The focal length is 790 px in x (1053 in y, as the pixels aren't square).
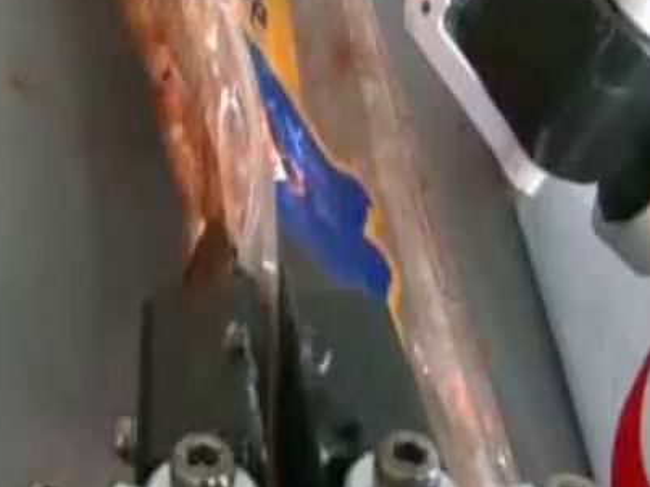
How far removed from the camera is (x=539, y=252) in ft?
1.303

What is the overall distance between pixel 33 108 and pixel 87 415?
0.046m

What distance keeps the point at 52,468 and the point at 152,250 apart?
48mm

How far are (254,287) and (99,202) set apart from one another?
42 mm

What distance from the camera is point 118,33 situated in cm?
17.6

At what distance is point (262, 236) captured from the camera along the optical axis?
0.132 m

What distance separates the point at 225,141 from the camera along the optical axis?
13.8 centimetres

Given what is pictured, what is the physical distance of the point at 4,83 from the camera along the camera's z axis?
0.455 feet

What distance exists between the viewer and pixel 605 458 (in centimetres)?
35.9

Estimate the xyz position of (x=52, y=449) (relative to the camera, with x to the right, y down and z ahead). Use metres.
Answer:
(-0.044, 0.025, 0.122)

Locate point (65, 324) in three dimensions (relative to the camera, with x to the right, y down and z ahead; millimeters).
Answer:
(-46, 11, 133)

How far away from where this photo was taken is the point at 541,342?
1.234 ft

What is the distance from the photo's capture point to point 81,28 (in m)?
0.164

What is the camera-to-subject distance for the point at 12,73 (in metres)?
0.141

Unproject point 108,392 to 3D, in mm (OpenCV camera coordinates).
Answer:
(-39, 20, 137)
